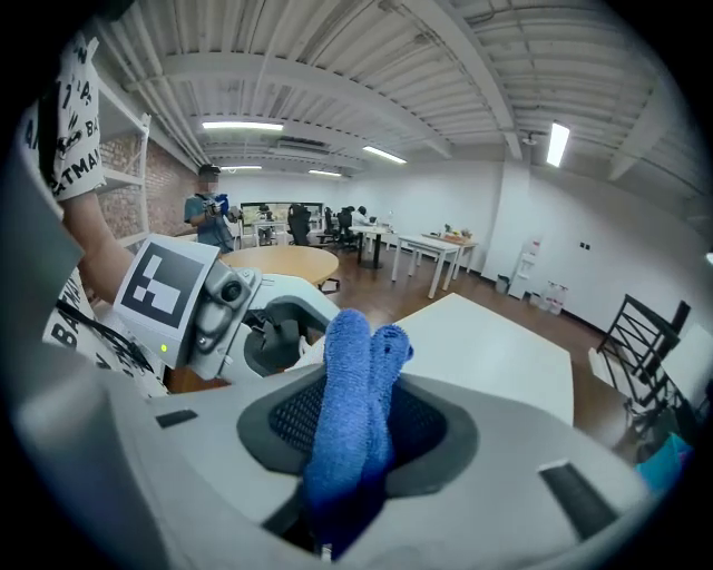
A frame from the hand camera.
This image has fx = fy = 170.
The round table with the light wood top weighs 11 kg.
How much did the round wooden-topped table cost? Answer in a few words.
Can't tell from the photo.
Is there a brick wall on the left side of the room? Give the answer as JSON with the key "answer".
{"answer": "yes"}
I want to know how far the point at 500,216 is from the camera. Report lengths in centimetres. No need to be exact. Say it as you would aloud.
two hundred forty-seven centimetres
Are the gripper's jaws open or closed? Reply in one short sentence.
The gripper's two fuzzy blue fingers look closed, or very nearly so.
Checking: how far is the blue cloth at 357,379 from my camera right now in centimetres? No need to be exact. Say it as you would aloud.
seven centimetres
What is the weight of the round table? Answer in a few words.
11 kg
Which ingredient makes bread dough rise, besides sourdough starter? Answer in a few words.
Yeast
